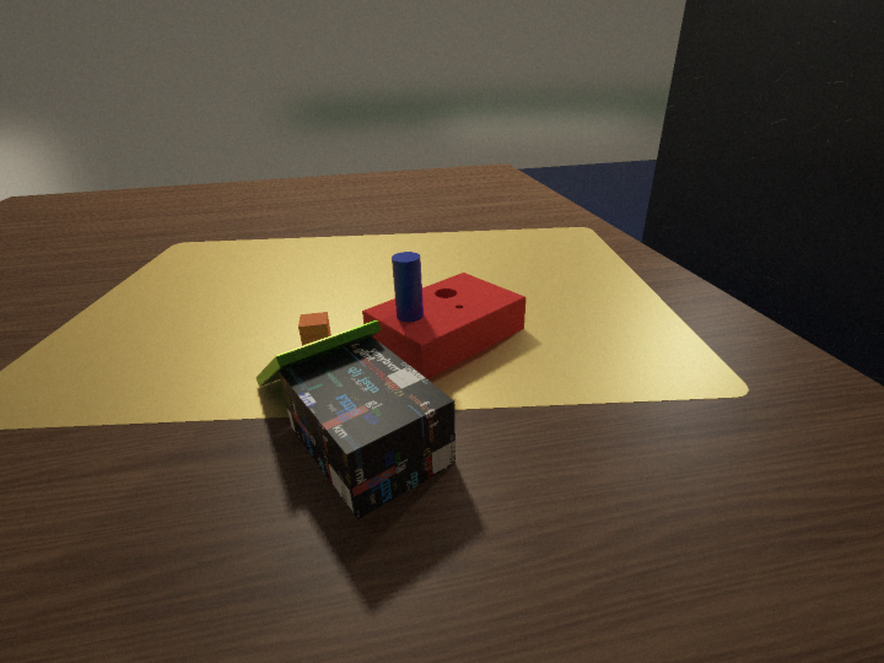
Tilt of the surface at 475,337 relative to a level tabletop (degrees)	90
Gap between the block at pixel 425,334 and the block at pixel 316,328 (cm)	2
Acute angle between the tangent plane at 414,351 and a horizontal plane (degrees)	90
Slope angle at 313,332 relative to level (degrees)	88
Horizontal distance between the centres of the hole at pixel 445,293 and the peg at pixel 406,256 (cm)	4
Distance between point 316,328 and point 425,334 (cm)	7
